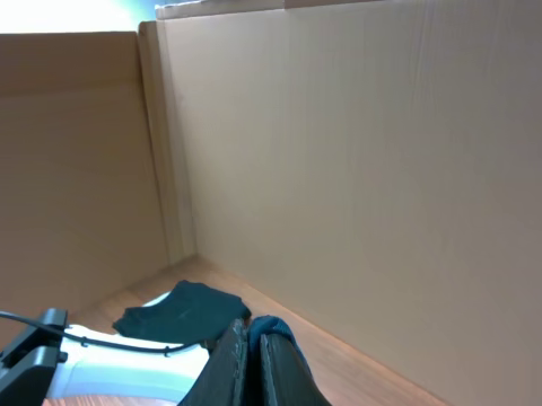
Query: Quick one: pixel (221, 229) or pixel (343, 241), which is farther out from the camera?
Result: pixel (221, 229)
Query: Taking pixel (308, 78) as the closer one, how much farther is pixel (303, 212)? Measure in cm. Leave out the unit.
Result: 14.9
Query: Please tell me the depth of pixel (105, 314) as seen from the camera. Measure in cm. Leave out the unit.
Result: 104.2
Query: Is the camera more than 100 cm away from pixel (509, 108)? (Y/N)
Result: N
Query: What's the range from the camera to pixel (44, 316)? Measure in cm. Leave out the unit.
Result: 40.5
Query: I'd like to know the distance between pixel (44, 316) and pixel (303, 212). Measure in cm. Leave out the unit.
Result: 56.7
